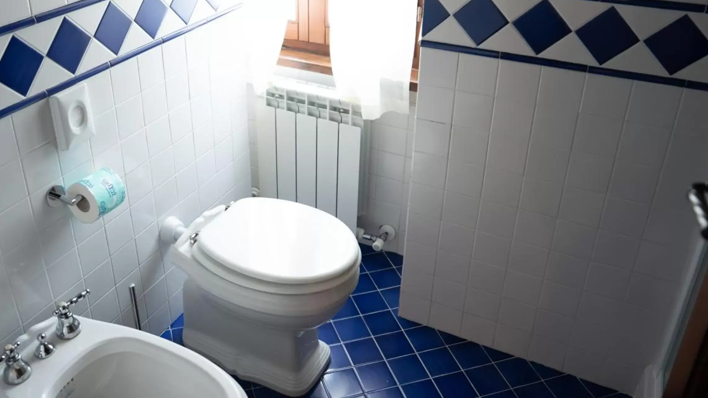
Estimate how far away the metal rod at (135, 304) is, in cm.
213.9
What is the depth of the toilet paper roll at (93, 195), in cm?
172.9
